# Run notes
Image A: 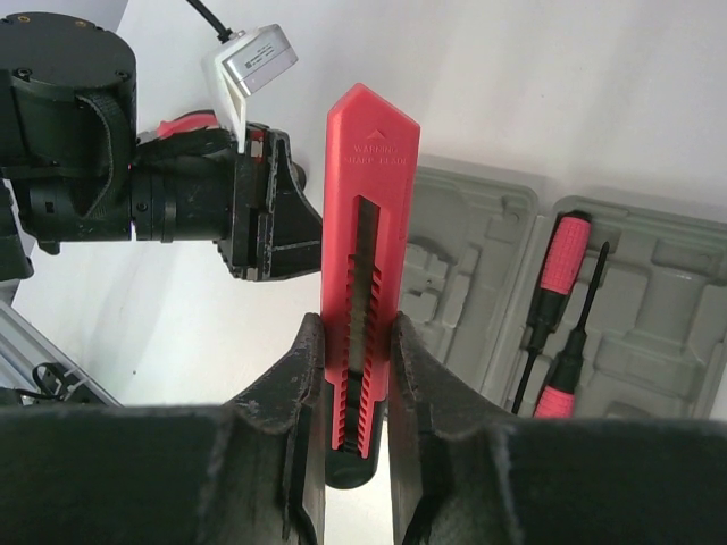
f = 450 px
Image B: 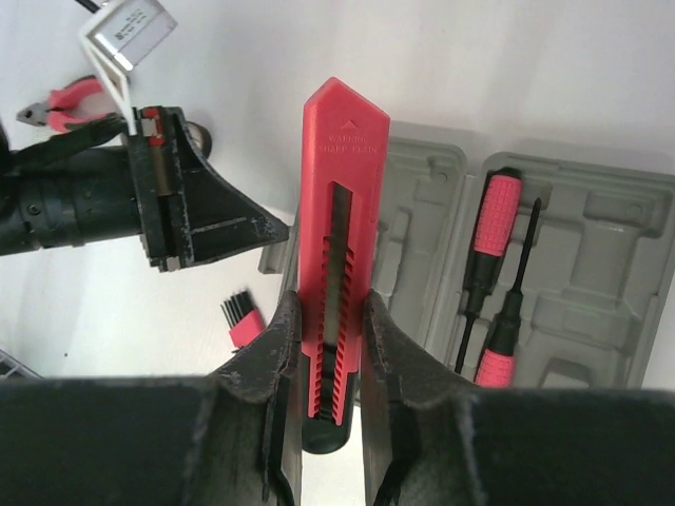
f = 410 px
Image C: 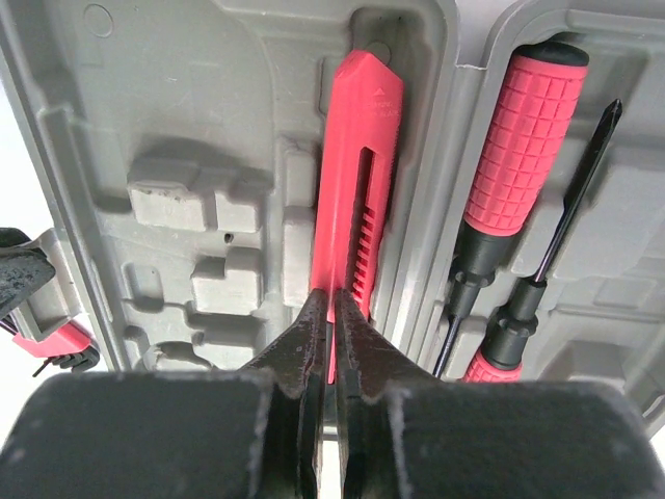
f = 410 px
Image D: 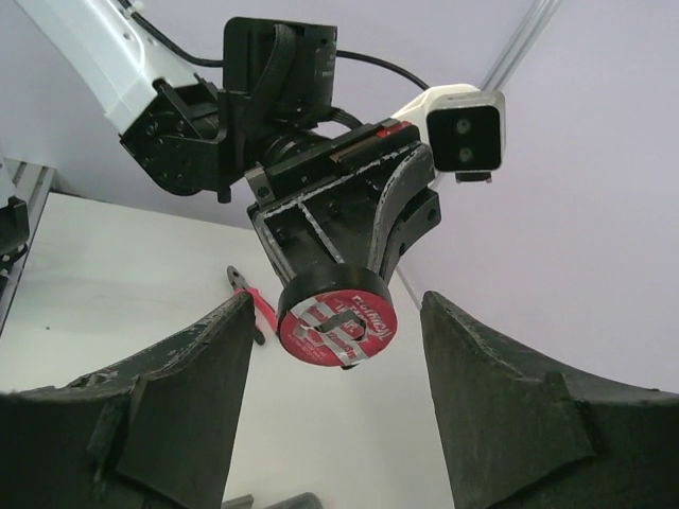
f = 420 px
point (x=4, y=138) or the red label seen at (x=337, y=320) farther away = Point (x=4, y=138)
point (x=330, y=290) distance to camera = 13 cm
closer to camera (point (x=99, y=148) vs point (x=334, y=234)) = Point (x=334, y=234)
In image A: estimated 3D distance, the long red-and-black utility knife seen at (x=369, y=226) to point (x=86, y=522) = 10 cm
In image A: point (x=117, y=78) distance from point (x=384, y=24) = 30 cm
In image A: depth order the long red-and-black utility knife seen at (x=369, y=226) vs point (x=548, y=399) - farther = Point (x=548, y=399)
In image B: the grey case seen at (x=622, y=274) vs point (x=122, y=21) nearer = Point (x=122, y=21)
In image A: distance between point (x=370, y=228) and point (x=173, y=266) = 44 cm
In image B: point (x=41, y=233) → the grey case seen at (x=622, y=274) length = 35 cm
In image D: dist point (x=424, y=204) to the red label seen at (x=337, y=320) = 11 cm
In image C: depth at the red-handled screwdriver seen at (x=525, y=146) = 11 cm
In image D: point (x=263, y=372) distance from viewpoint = 59 cm
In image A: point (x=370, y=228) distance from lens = 12 cm
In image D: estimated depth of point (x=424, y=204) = 23 cm
